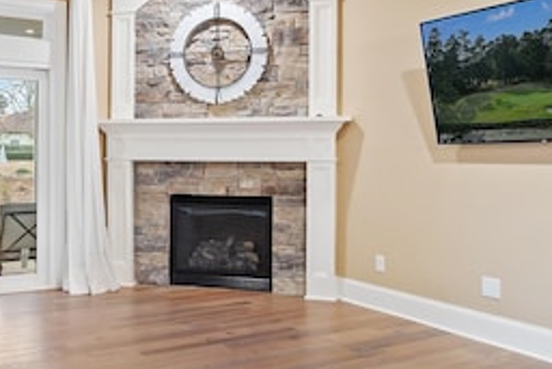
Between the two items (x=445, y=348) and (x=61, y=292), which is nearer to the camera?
(x=445, y=348)

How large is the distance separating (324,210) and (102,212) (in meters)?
2.00

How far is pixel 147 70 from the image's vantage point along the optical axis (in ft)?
18.2

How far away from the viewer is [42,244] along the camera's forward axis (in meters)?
5.35

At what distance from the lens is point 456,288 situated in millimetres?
4559

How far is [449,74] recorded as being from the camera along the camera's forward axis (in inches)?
171

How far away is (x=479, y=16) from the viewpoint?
13.5 feet

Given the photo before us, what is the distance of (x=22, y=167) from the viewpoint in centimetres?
529

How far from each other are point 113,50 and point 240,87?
128cm

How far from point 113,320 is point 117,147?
5.91ft

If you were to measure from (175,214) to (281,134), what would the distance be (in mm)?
1287

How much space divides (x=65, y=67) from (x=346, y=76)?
2.54 m

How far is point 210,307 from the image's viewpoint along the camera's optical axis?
4924mm

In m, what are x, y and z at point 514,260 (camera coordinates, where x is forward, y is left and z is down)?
(4.22, -1.48, 0.48)

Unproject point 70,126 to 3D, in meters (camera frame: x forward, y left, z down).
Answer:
(5.28, 1.91, -0.54)

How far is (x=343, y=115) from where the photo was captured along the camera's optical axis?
5332mm

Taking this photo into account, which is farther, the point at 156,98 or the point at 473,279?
the point at 156,98

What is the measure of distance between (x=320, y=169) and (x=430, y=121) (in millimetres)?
1056

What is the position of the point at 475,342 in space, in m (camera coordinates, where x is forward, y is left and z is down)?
(4.34, -1.28, 1.05)

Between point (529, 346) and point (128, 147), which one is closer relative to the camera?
point (529, 346)

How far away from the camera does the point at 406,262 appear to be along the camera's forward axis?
16.1 ft
